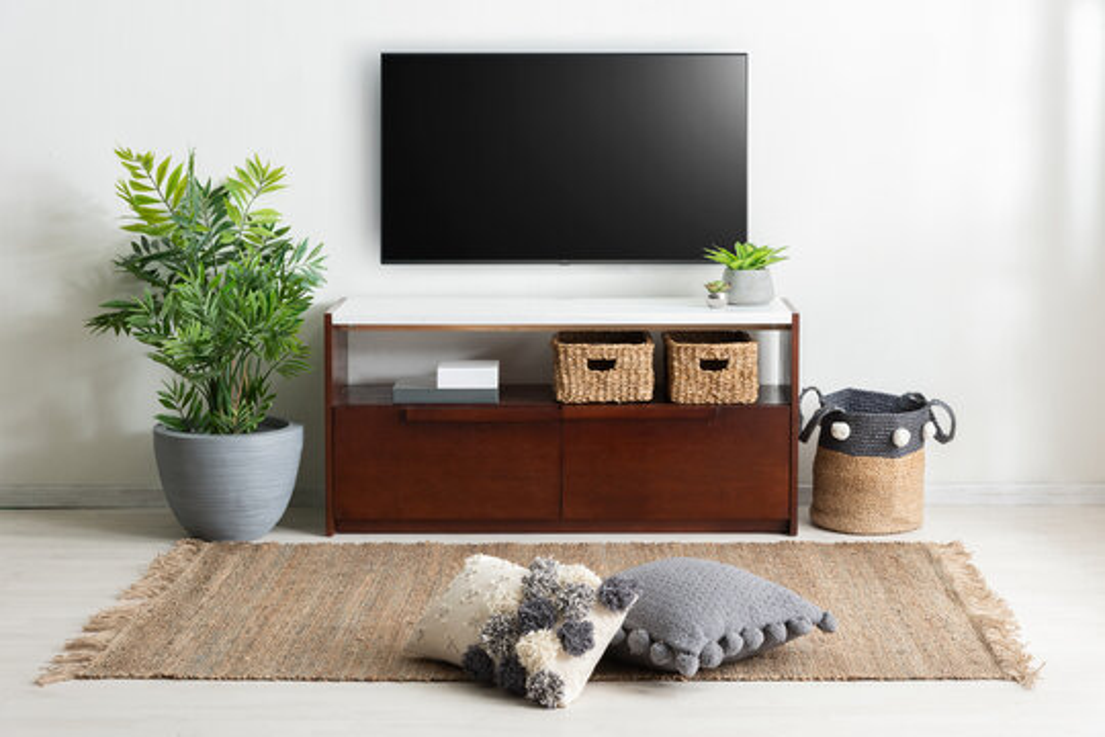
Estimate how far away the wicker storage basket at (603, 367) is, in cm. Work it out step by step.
Edges: (552, 367), (654, 367)
Physical size ≈ 30.5 cm
Size in pixels = 654 − 552 = 102 px
Focal length ≈ 1510 px
Distance = focal length × physical size / size in pixels = 1510 × 30.5 / 102 = 451.5 cm
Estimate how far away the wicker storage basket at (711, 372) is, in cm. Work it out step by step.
Edges: (665, 367), (758, 367)
Physical size ≈ 27.9 cm
Size in pixels = 758 − 665 = 93 px
Distance = focal length × physical size / size in pixels = 1510 × 27.9 / 93 = 453.0 cm
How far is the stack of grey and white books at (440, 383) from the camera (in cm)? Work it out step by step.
Edges: (393, 384), (499, 384)
Physical size ≈ 32.2 cm
Size in pixels = 499 − 393 = 106 px
Distance = focal length × physical size / size in pixels = 1510 × 32.2 / 106 = 458.7 cm
